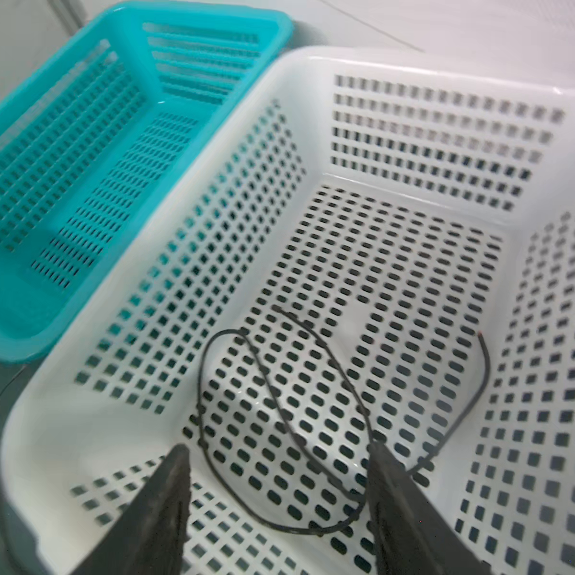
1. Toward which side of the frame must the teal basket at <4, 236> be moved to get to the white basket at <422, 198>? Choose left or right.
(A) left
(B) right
B
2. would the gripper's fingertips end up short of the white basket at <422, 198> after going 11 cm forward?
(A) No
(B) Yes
B
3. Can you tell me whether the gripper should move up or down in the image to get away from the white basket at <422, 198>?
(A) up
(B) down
B
